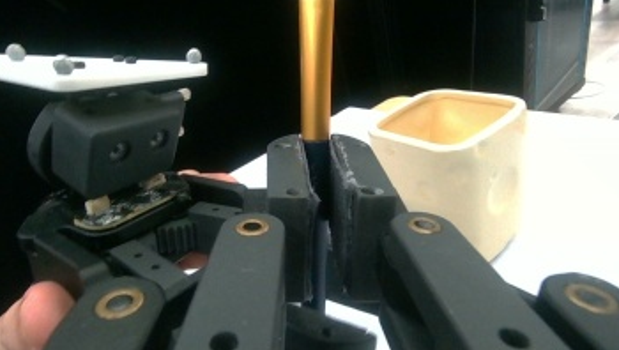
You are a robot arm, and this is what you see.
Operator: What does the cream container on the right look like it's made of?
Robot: It looks like glazed ceramic, though it could be plastic.
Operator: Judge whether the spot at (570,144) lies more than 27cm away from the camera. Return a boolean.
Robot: True
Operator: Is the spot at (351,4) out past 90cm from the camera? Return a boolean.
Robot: True
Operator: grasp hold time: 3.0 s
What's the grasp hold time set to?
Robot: 3.0 s
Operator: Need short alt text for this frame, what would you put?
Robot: Gripper holding an upright rod near a square cup
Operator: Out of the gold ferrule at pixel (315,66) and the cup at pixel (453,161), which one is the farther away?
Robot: The cup
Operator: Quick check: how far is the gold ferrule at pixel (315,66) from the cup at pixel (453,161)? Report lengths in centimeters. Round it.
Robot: Approx. 16cm
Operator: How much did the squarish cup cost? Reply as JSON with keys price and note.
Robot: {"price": null, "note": "can't tell the price from a photo"}
